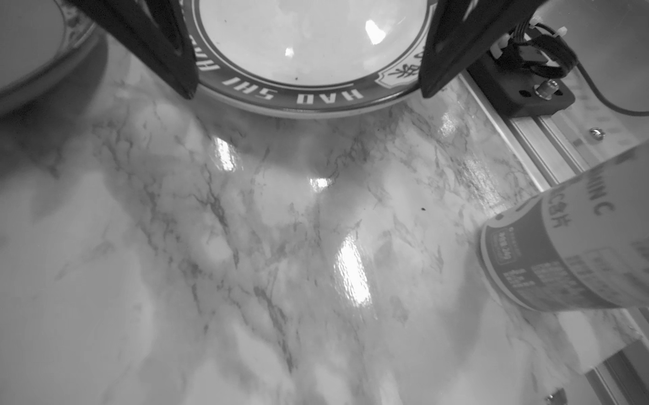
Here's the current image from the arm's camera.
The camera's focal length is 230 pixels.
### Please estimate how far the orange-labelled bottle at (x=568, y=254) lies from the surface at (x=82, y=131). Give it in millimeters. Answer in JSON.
{"answer_mm": 188}

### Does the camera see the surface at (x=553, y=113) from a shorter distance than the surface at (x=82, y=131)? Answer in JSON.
{"answer": false}

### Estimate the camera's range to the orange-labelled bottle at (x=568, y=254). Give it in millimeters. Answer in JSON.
{"answer_mm": 75}

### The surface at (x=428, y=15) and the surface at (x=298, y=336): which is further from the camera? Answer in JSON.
{"answer": "surface at (x=428, y=15)"}

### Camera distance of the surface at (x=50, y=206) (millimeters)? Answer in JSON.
{"answer_mm": 82}

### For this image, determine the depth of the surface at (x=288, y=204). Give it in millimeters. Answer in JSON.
{"answer_mm": 102}

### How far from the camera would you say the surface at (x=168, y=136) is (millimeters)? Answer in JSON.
{"answer_mm": 102}

